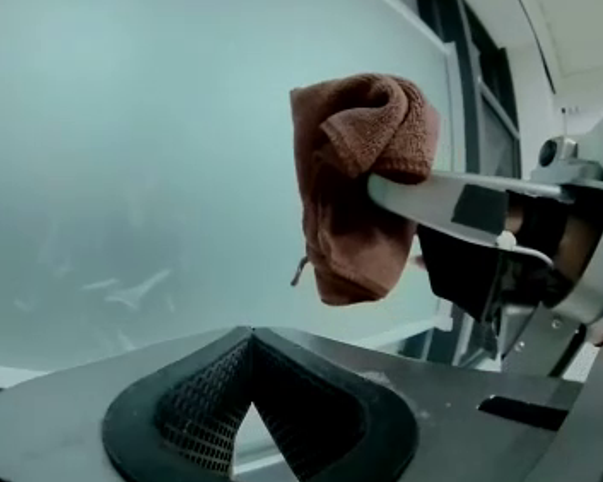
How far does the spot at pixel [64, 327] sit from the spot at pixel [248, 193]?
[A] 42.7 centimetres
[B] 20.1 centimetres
[A] 42.7 centimetres
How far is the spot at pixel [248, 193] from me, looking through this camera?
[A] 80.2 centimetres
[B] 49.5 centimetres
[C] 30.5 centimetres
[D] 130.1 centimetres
[B] 49.5 centimetres
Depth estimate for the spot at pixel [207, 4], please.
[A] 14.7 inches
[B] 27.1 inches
[A] 14.7 inches
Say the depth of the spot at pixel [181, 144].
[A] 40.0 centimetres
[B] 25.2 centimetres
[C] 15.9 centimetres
[A] 40.0 centimetres
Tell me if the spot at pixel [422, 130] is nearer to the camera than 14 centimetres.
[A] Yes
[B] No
[A] Yes
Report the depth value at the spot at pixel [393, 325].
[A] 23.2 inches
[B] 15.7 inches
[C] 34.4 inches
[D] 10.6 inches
[C] 34.4 inches
